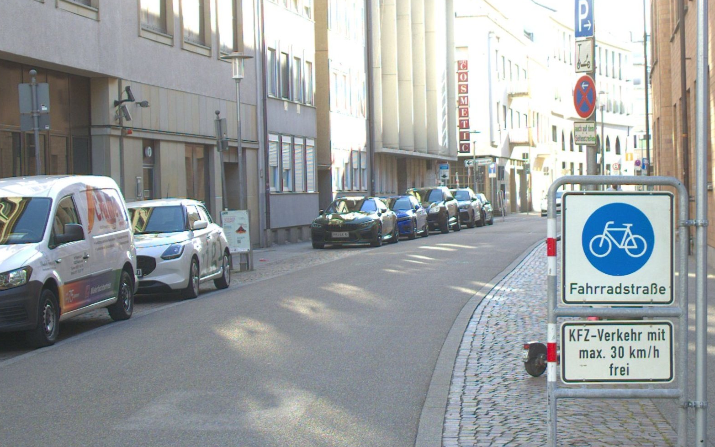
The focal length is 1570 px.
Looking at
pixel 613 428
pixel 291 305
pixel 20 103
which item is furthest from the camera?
pixel 20 103

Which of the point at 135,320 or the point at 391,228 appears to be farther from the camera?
the point at 391,228

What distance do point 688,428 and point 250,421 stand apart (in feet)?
9.65

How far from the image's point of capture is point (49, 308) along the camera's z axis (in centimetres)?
1584

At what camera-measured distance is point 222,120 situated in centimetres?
3813

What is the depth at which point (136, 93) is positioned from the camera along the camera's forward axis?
32.1 metres

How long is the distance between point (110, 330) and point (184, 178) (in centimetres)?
1704

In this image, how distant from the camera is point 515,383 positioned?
12.5m

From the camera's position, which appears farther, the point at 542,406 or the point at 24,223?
the point at 24,223

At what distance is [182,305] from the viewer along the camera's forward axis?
70.4ft

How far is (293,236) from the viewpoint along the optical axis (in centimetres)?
4519

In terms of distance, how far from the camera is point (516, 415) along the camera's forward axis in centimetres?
1091

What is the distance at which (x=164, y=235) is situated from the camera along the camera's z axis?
22972 millimetres

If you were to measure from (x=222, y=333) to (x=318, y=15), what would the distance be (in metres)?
32.9

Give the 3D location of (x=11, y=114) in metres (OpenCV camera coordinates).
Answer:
(-5.85, -1.84, 26.44)

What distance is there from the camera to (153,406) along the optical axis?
37.1 feet

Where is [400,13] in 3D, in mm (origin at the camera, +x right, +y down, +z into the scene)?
(1724, -8406, 62970)

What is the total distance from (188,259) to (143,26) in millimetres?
11284

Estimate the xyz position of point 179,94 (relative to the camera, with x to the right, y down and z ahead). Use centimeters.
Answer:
(-396, -286, 3488)

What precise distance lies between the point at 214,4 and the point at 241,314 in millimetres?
19949

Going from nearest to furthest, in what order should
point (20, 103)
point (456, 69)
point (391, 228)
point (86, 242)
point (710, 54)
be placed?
1. point (86, 242)
2. point (20, 103)
3. point (710, 54)
4. point (391, 228)
5. point (456, 69)

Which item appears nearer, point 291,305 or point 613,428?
point 613,428

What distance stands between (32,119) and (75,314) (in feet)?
36.7
